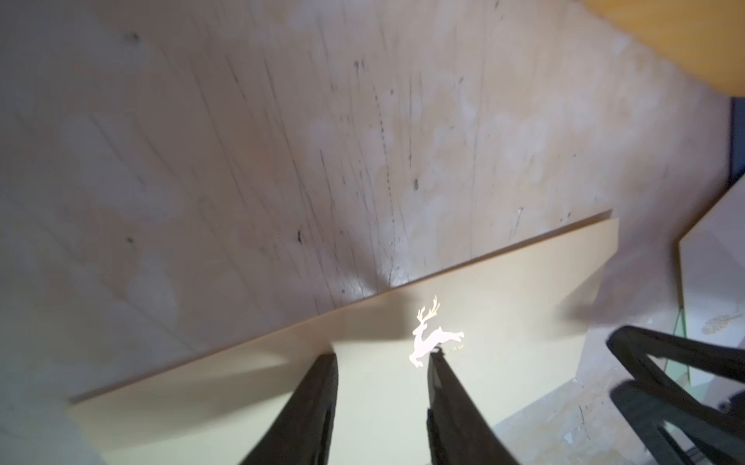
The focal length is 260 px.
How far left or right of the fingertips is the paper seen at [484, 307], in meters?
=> 0.051 meters right, more or less.
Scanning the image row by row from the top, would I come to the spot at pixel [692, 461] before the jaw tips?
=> No.
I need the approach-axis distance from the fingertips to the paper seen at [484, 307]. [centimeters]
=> 3.0 centimeters or so.
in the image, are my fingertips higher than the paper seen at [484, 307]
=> No.
